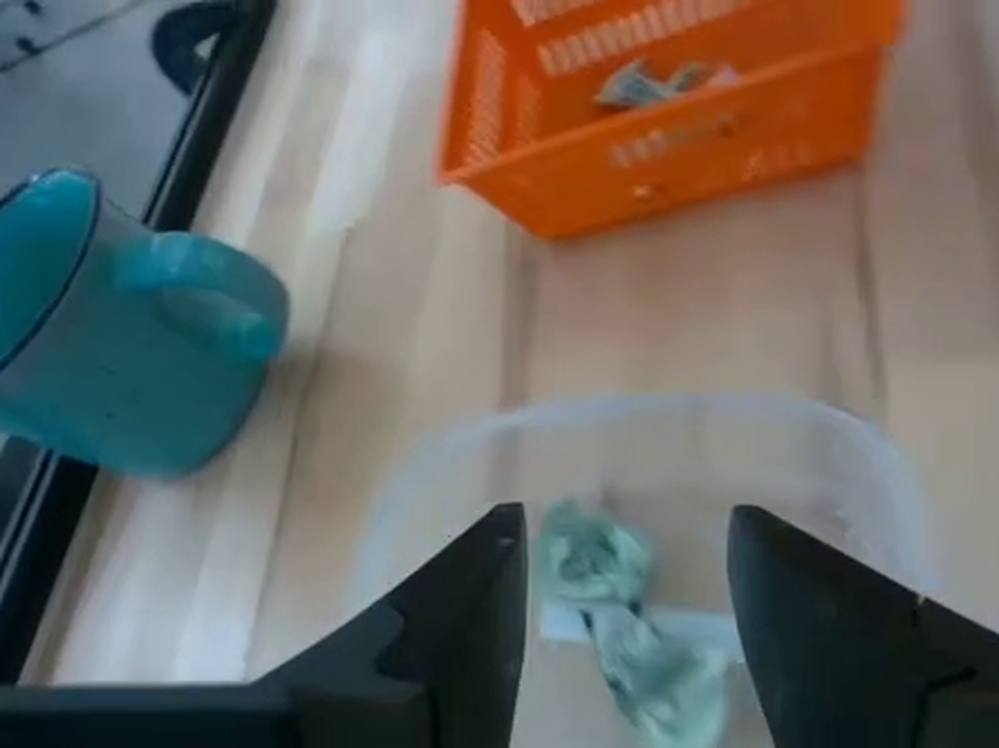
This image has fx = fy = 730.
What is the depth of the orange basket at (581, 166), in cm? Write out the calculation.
Actual size ≈ 14.5 cm
Edges: (449, 118), (872, 118)
Apparent size = 872 - 449 = 423 px
Depth = focal length · actual size / apparent size = 730 · 14.5 / 423 = 25.0 cm
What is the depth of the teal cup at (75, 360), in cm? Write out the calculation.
Actual size ≈ 9.3 cm
Edges: (36, 440), (143, 226)
Apparent size = √((143 - 36)² + (440 - 226)²) = 239 px
Depth = focal length · actual size / apparent size = 730 · 9.3 / 239 = 28.4 cm
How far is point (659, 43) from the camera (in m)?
0.306
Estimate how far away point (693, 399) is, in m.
0.237
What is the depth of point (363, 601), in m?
0.258
